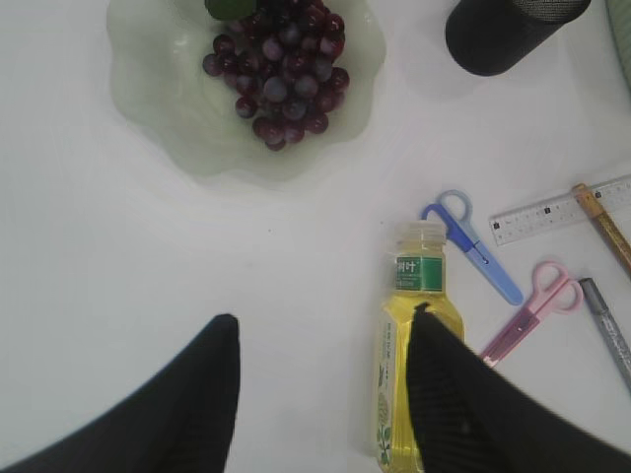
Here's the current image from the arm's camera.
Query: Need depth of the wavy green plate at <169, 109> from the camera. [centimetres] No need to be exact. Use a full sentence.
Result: The z-distance from the camera to the wavy green plate at <169, 109> is 41 cm.
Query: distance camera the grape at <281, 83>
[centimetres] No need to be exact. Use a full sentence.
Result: The camera sees the grape at <281, 83> at a depth of 37 cm.
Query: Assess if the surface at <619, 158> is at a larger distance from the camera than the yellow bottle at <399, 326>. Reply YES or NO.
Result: YES.
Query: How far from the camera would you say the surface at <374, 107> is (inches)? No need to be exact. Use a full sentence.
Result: From the viewpoint of this photo, the surface at <374, 107> is 18 in away.
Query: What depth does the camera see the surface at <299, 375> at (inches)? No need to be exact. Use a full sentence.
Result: The camera sees the surface at <299, 375> at a depth of 17 in.
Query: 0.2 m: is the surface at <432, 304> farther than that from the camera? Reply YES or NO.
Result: YES.
